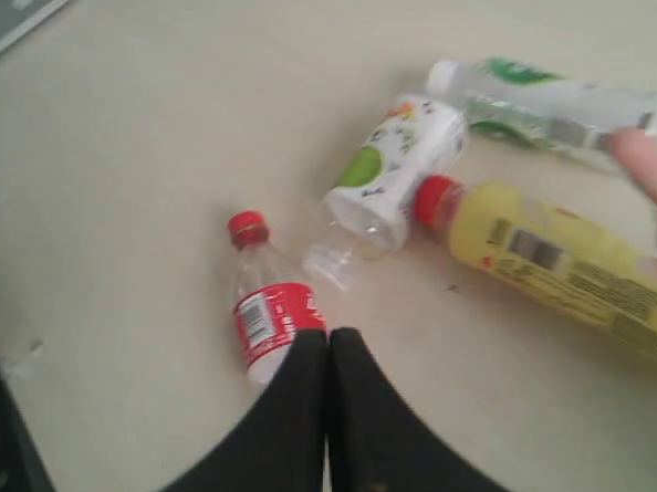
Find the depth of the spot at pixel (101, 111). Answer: 24.3 in
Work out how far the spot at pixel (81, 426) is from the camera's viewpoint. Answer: 16.9 in
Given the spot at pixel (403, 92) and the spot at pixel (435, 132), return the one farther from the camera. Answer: The spot at pixel (403, 92)
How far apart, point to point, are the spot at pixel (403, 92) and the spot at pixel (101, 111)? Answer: 13.5 in
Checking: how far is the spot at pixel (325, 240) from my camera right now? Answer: 18.2 in
